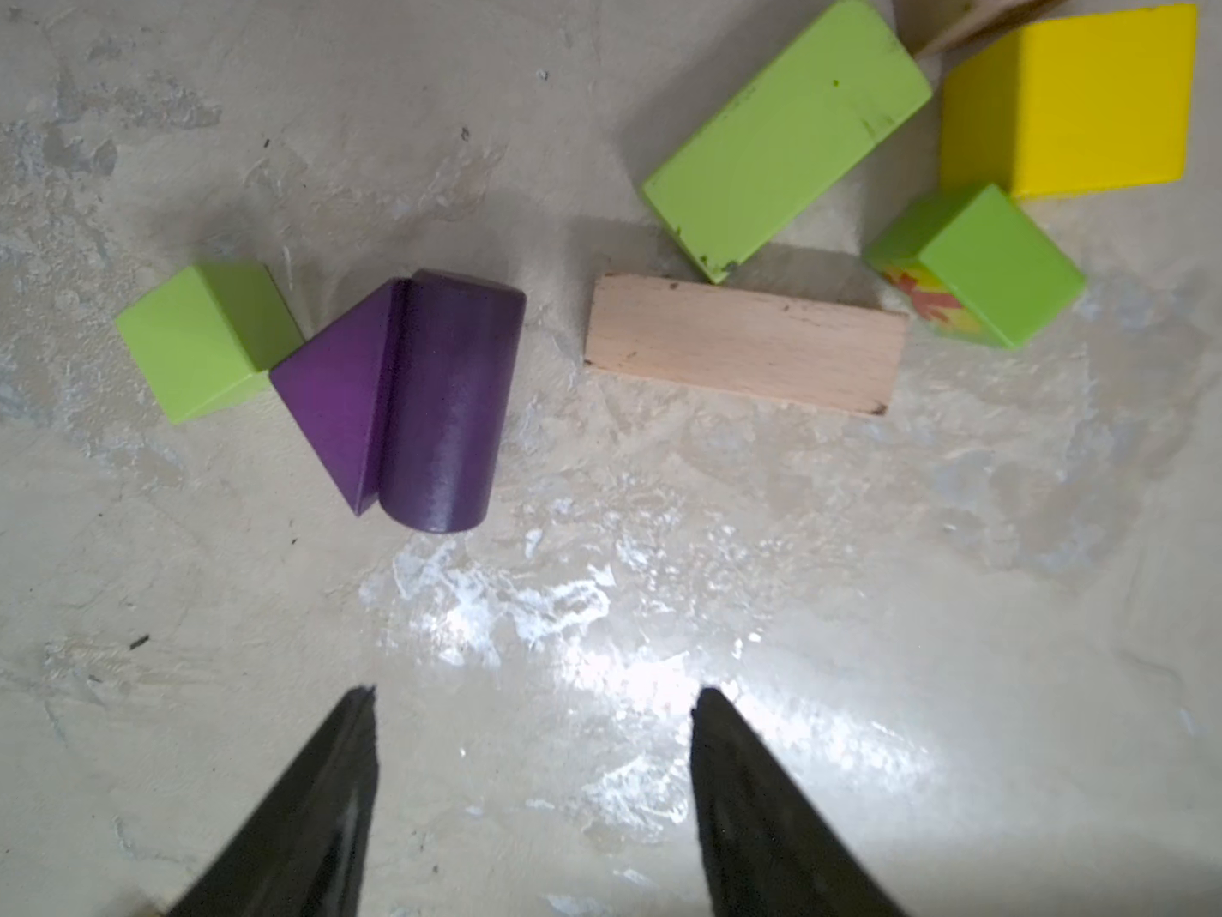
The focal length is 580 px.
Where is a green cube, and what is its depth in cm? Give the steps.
Position in the image: (840, 89)
Edge pixels: (743, 89), (830, 186)
Span in pixels = √((830 − 743)² + (186 − 89)²) = 130 px
Actual span ≈ 2.9 cm
Distance from the camera = focal length × actual span ÷ span in pixels = 580 × 2.9 ÷ 130 = 12.9 cm
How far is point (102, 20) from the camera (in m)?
0.166
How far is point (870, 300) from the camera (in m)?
0.148
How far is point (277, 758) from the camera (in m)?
0.200
